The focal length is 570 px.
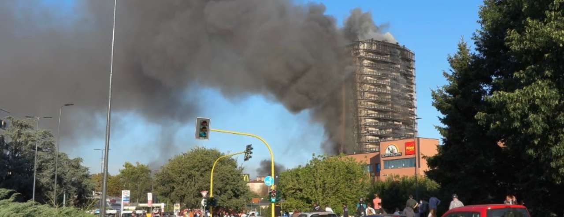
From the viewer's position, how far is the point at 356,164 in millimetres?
51781

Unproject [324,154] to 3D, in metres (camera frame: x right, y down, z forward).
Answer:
(4.15, 4.45, 55.34)

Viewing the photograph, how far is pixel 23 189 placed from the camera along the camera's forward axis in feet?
158

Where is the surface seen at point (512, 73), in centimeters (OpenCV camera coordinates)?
(872, -133, 2167)

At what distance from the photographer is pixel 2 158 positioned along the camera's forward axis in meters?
47.0

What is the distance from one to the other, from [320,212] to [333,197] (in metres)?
29.3

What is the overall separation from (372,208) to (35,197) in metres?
37.2

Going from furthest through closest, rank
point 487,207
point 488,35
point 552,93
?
point 488,35 > point 552,93 > point 487,207

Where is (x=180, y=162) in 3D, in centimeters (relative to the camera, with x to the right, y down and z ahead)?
(-1124, 602, 6334)

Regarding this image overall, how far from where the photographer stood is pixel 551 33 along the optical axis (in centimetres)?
1498

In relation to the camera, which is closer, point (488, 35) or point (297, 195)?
point (488, 35)

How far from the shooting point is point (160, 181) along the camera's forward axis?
64625mm

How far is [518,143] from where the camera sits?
18547mm

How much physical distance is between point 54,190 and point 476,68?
31.4 meters

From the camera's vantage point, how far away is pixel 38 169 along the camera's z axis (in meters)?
52.7

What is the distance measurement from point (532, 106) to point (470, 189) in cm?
905

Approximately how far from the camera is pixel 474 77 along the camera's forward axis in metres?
25.1

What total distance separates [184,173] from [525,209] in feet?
175

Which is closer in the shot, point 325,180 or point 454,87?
point 454,87

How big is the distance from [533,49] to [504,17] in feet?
16.6

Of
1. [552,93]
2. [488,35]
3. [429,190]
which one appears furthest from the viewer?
[429,190]

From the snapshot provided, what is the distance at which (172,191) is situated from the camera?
63844 mm

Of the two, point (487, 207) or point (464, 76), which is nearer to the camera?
point (487, 207)
